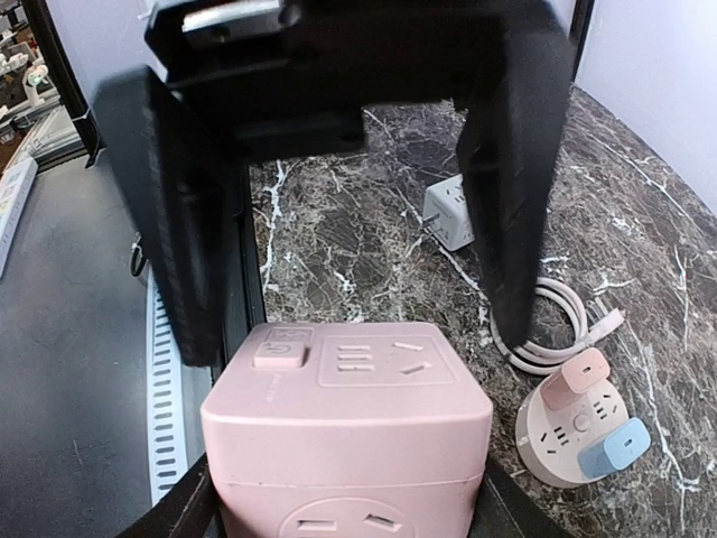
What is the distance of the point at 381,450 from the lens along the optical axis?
0.223 feet

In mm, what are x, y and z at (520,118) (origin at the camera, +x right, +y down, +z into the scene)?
(38, -34, 75)

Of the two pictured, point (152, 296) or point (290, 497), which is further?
point (152, 296)

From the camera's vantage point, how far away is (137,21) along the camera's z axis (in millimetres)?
468

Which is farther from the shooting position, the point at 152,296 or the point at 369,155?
the point at 369,155

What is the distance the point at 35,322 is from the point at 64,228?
165 millimetres

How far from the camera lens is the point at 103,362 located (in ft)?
1.100

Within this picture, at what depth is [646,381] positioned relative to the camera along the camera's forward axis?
29.3 cm

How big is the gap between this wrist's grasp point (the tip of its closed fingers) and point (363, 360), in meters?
0.030

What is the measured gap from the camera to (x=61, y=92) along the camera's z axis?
1.586 feet

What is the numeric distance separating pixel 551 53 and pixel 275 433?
10.1 cm

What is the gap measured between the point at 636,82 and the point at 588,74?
14.5cm

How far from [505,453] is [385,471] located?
26.3 centimetres

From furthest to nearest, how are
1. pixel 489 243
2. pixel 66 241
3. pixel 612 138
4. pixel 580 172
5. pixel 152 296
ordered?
pixel 612 138 → pixel 580 172 → pixel 66 241 → pixel 152 296 → pixel 489 243

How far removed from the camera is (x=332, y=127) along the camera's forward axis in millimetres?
123

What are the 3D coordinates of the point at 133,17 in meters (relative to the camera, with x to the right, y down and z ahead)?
(-0.345, -0.407, 0.460)

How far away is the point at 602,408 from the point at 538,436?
0.221ft

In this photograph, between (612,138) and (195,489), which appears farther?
(612,138)

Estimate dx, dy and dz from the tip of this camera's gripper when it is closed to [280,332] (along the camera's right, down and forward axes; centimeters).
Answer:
(-2.0, -3.4, 1.8)

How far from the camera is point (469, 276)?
384mm

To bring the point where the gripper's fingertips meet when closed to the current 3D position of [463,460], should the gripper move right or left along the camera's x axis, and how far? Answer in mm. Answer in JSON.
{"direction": "right", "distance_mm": 23}

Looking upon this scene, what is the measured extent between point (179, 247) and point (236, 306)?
0.298 m

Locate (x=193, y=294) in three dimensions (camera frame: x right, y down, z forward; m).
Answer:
(-0.039, 0.006, 0.092)

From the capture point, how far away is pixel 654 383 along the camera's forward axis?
0.290m

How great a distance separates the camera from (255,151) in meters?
0.133

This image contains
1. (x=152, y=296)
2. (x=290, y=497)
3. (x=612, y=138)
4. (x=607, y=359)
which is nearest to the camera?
(x=290, y=497)

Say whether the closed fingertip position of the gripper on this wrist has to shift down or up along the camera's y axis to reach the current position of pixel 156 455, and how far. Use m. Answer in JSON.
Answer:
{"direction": "down", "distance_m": 0.109}
